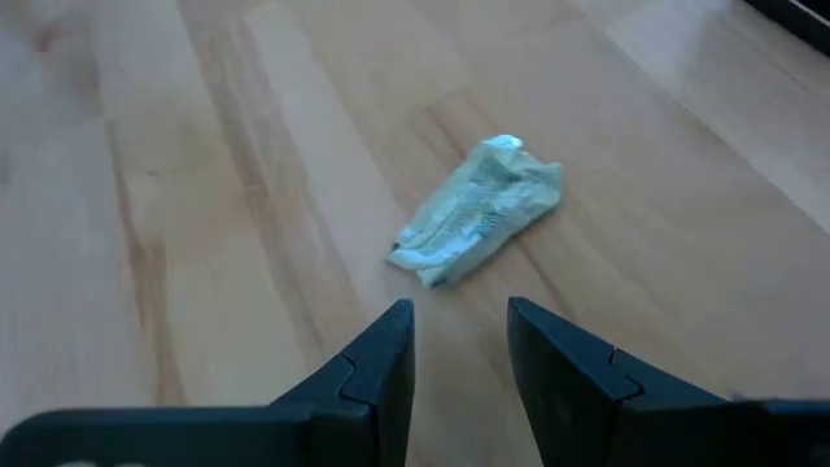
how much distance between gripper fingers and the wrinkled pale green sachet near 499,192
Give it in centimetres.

4.1

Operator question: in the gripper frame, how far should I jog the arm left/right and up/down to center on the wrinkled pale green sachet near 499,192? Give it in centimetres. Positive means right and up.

[1.5, 2.4]

